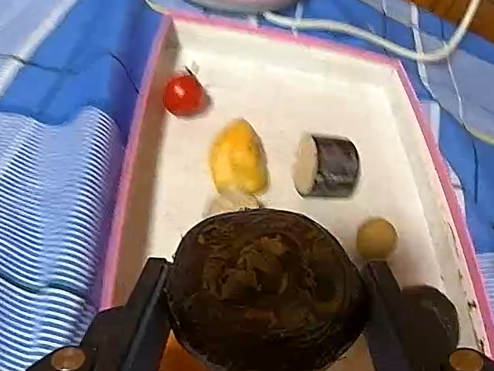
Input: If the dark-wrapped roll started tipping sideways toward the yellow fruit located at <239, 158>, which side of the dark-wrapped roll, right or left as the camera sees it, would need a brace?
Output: left
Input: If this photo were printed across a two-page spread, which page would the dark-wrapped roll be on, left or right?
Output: right
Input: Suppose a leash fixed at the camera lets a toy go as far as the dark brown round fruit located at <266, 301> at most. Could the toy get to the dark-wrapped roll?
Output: no
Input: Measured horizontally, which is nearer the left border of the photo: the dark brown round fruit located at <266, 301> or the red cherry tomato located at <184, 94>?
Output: the red cherry tomato
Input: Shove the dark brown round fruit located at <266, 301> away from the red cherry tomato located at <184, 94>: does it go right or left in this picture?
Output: right
